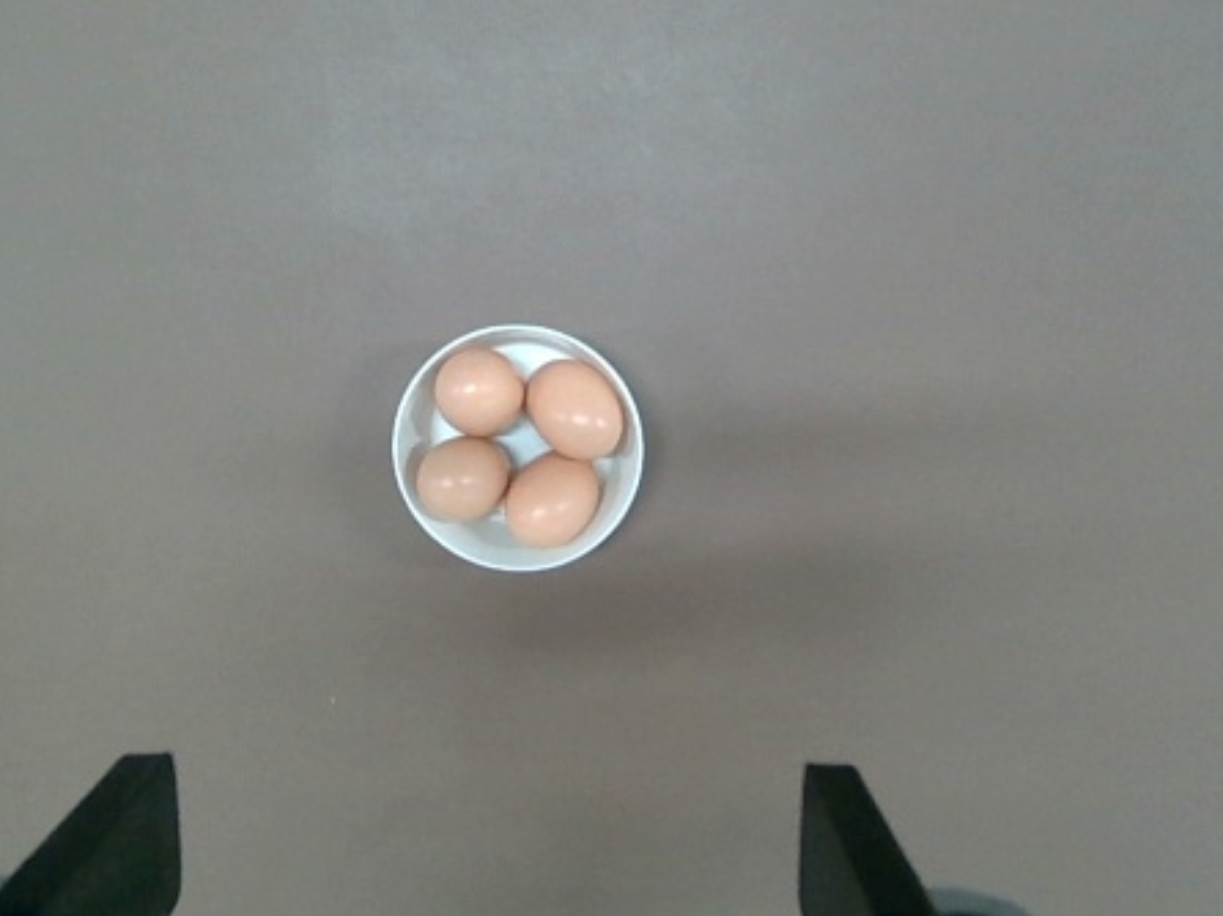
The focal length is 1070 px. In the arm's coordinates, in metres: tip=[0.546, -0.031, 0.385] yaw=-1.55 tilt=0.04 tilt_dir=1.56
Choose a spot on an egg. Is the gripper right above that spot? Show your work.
Egg: at (571, 404)
Spot straight below the gripper: (565, 440)
Error right in the image ≈ 0.002 m
Error up in the image ≈ 0.017 m
Image right, in the arm's axes = (cos(yaw), sin(yaw)) = (cos(-1.55), sin(-1.55)) = (0.021, -1.000)
Image up, in the arm's axes = (-sin(yaw), cos(yaw)) = (1.000, 0.021)
Move = error right * image right + error up * image up = 0.002 * (0.021, -1.000) + 0.017 * (1.000, 0.021) = (0.017, -0.002) m
New position = tip + move = (0.546, -0.031) + (0.017, -0.002) = (0.563, -0.033) m
Length of the move = sqrt(0.017^2 + (-0.002)^2) = 0.017 m
Lined up (within 0.02 m)? 0.017 < 0.02, so yes
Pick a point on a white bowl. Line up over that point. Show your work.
White bowl: at (486, 544)
Spot straight below the gripper: (565, 440)
Error right in the image ≈ -0.039 m
Error up in the image ≈ -0.052 m
Image right, in the arm's axes = (cos(yaw), sin(yaw)) = (cos(-1.55), sin(-1.55)) = (0.021, -1.000)
Image up, in the arm's axes = (-sin(yaw), cos(yaw)) = (1.000, 0.021)
Move = error right * image right + error up * image up = -0.039 * (0.021, -1.000) + (-0.052) * (1.000, 0.021) = (-0.053, 0.038) m
New position = tip + move = (0.546, -0.031) + (-0.053, 0.038) = (0.493, 0.007) m
Length of the move = sqrt((-0.053)^2 + 0.038^2) = 0.065 m
Lined up before moving (within 0.02 m)? 0.065 >= 0.02, so no
